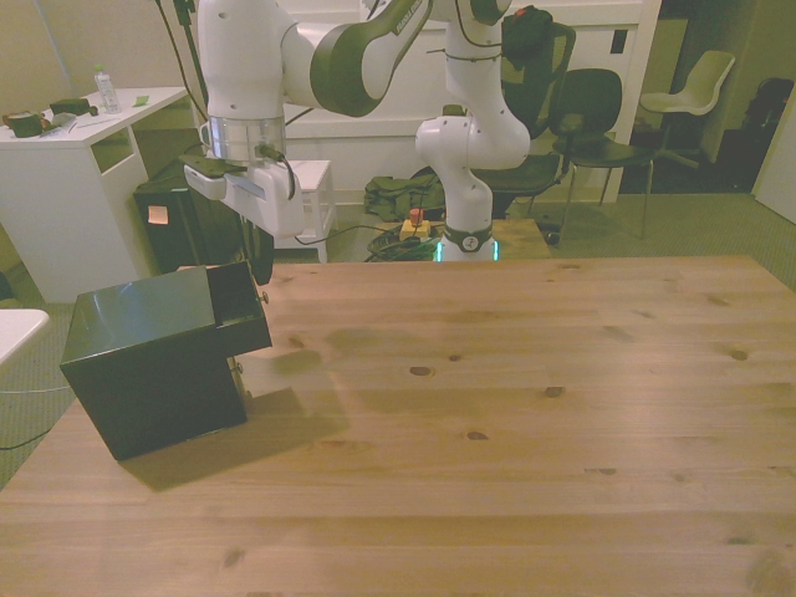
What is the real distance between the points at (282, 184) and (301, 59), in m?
0.15
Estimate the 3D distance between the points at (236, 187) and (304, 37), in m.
0.19
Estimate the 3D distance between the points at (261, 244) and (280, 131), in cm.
14.7
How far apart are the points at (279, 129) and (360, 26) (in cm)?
14.5
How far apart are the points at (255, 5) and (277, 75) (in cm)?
6.9
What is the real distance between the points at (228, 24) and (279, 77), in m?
0.07
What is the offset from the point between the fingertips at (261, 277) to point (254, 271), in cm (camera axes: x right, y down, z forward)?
-0.6, -0.8, -1.4
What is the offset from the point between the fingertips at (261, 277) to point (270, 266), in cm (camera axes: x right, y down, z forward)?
1.6, -1.5, -1.3
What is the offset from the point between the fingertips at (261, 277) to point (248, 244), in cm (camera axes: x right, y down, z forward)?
-1.2, -4.4, -2.4
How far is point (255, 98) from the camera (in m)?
0.53
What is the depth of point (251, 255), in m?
0.65
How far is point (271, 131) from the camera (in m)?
0.56
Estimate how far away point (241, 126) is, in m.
0.54
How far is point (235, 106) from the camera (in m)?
0.53
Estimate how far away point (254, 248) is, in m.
0.64
